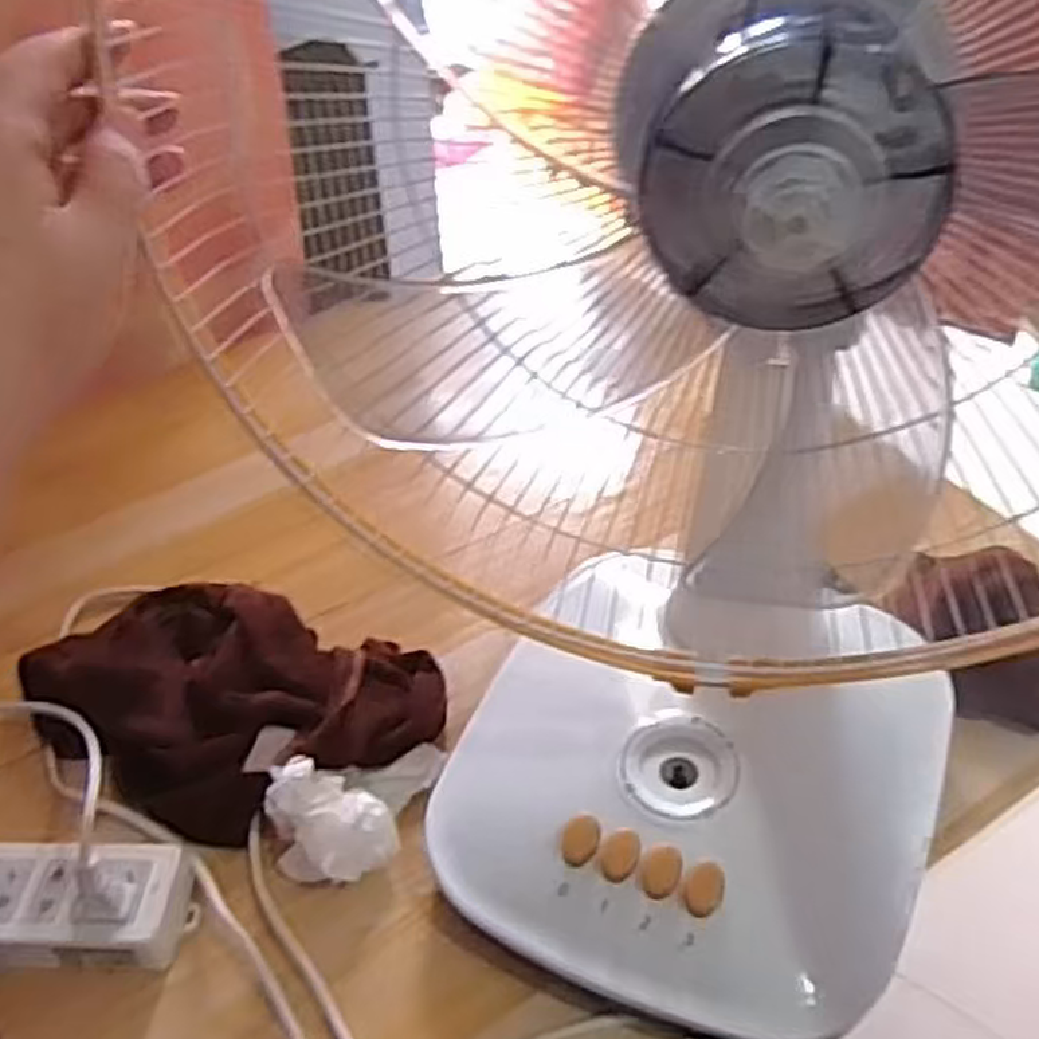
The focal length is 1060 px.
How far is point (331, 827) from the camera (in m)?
0.532
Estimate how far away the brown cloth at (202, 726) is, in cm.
63.1
